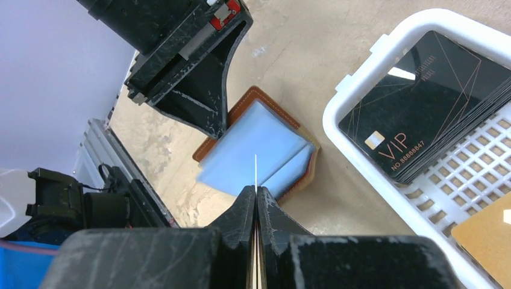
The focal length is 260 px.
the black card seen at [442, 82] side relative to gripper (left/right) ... right
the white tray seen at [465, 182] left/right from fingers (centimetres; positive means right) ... +13.6
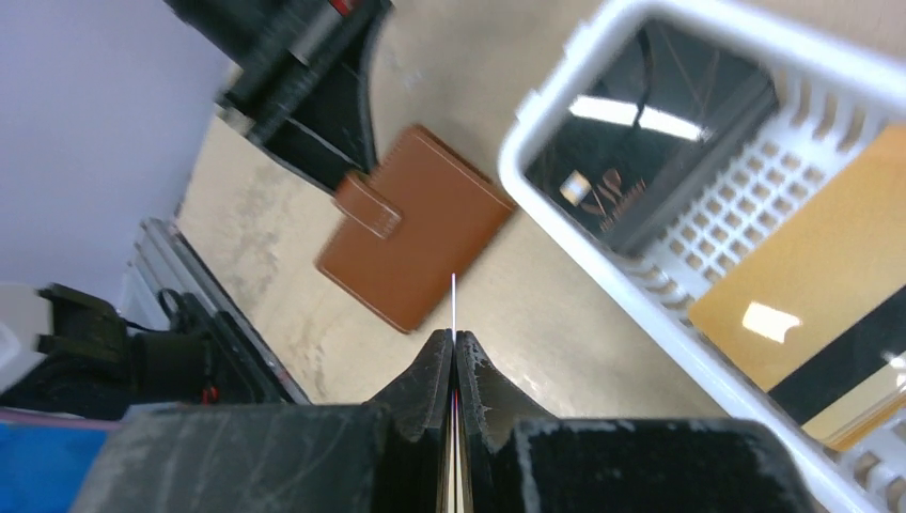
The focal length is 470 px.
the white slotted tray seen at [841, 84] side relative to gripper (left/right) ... right
